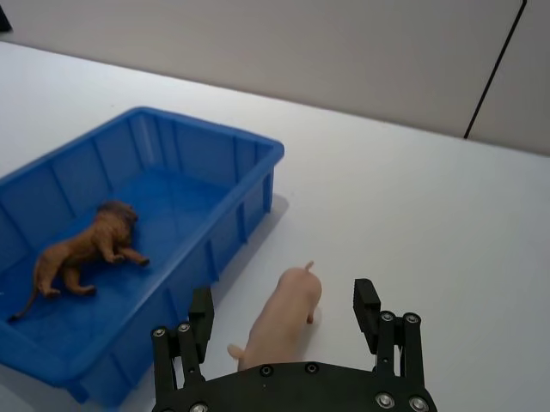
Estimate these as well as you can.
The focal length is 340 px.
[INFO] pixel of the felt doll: no felt doll visible
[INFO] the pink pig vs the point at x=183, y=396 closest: the point at x=183, y=396
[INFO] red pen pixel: not visible
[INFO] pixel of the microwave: not in this picture
